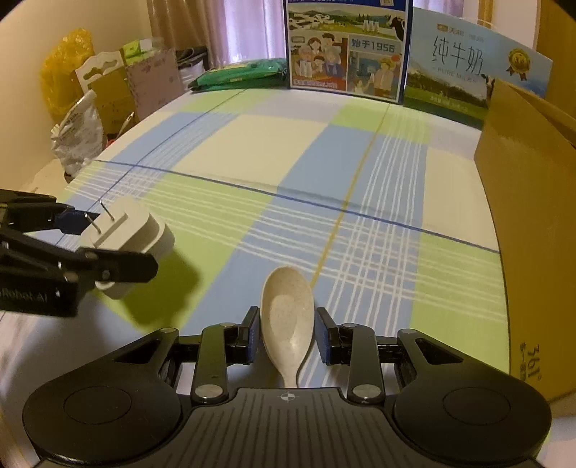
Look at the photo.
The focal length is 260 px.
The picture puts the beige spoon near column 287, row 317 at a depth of 14.5cm.
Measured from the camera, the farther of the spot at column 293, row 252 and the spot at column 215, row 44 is the spot at column 215, row 44.
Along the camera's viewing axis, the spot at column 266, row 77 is 47.2cm out.
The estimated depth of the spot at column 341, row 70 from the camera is 41.1cm.
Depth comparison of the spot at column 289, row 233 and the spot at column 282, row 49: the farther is the spot at column 282, row 49.
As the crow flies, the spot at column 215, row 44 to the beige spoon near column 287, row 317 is 164.4cm.
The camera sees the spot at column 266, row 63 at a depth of 45.9cm.
